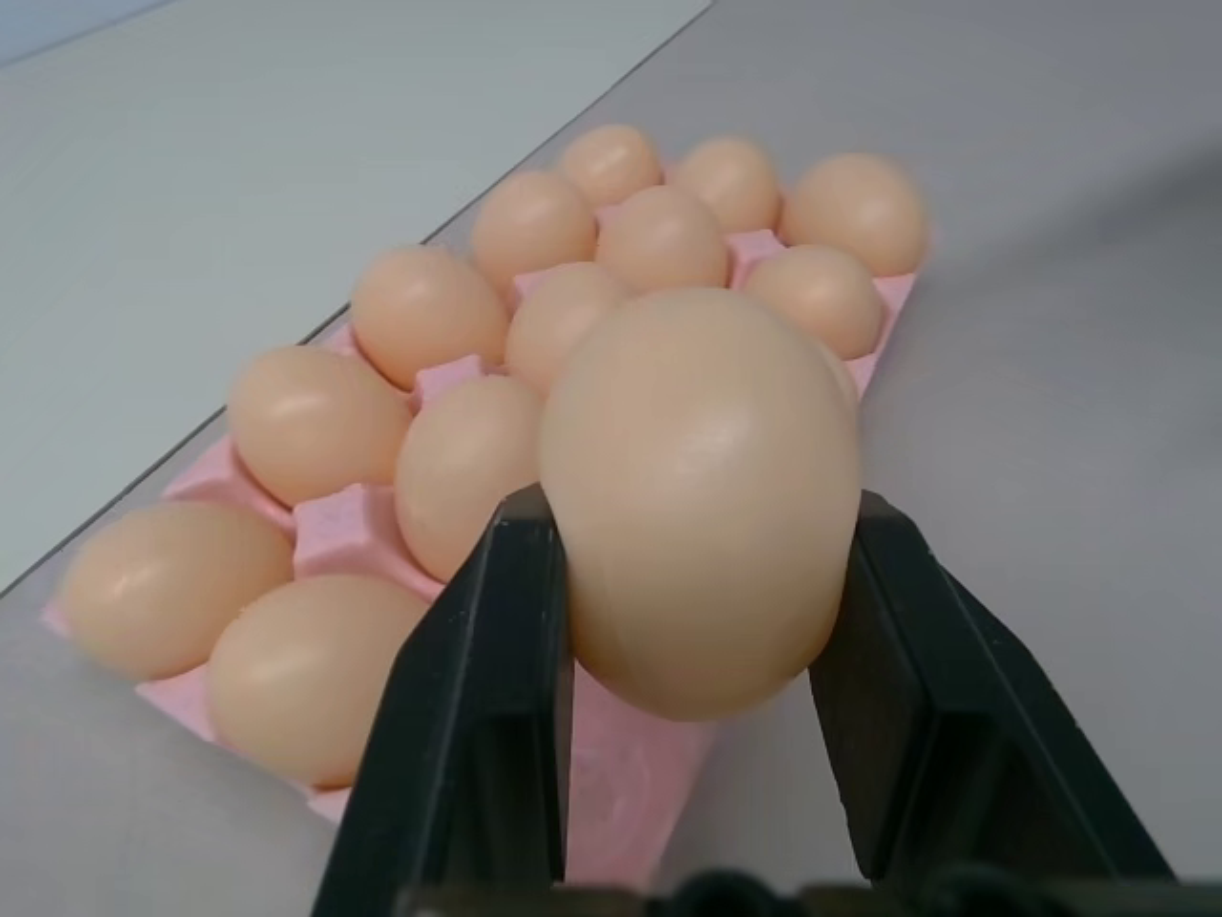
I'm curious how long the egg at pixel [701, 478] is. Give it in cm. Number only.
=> 4.8
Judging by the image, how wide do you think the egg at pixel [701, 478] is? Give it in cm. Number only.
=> 3.3
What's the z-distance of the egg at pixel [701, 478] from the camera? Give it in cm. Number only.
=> 7.4
